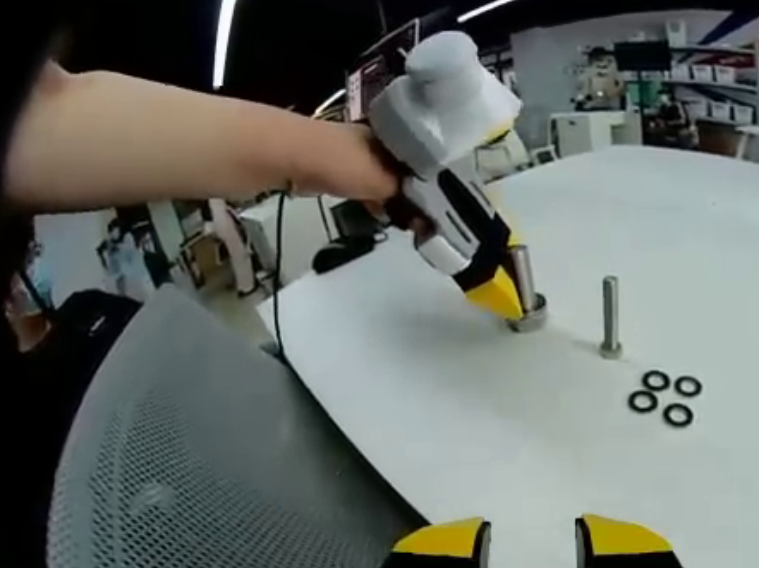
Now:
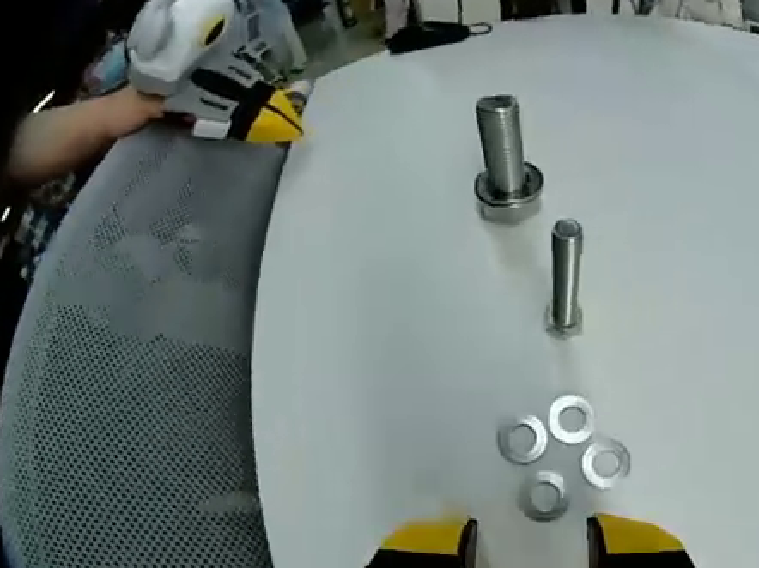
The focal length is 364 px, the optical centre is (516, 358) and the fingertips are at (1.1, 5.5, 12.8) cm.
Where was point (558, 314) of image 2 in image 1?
[611, 342]
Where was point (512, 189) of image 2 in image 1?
[530, 306]
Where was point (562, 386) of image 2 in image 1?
[641, 377]
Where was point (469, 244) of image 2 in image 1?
[522, 347]
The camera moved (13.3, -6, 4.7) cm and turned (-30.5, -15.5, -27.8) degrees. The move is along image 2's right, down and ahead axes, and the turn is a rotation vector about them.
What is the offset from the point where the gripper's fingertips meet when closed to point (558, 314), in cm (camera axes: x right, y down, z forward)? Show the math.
In image 1: (611, 342)
Lens distortion: small
With the camera's turn undone = (611, 342) rotated by (30.5, 15.5, 27.8) degrees = (801, 208)
Disparity in x = 801 − 558 = 243 px
Pixels from centre = 801 − 516 = 285 px
Depth = (focal length × move right − pixels from centre × move ahead) / disparity = (364 × 13.3 − 285 × 4.7) / 243 = (4841.2 − 1339.5) / 243 = 3501.7 / 243 = 14.4 cm
Right of the camera = (x − centre x) × depth / focal length = (558 − 516) × 14.4 / 364 = 1.7 cm
Down from the camera = (y − centre y) × depth / focal length = (314 − 358) × 14.4 / 364 = -1.7 cm
From the fingertips = (right, down, depth) − fingertips = (1.7, -1.7, 14.4) − (1.1, 5.5, 12.8) = (0.6, -7.2, 1.6) cm
Would closing now pinch that exact spot? no
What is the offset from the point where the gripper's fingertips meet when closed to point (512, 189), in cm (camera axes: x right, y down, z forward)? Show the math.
In image 1: (530, 306)
Lens distortion: small
With the camera's turn undone = (530, 306) rotated by (30.5, 15.5, 27.8) degrees = (737, 111)
Disparity in x = 737 − 512 = 225 px
Pixels from centre = 737 − 516 = 221 px
Depth = (focal length × move right − pixels from centre × move ahead) / disparity = (364 × 13.3 − 221 × 4.7) / 225 = (4841.2 − 1038.7) / 225 = 3802.5 / 225 = 16.9 cm
Right of the camera ≈ -0.2 cm
Down from the camera ≈ -8.5 cm
From the fingertips = (right, down, depth) − fingertips = (-0.2, -8.5, 16.9) − (1.1, 5.5, 12.8) = (-1.3, -14.0, 4.1) cm
Would closing now pinch that exact spot? no
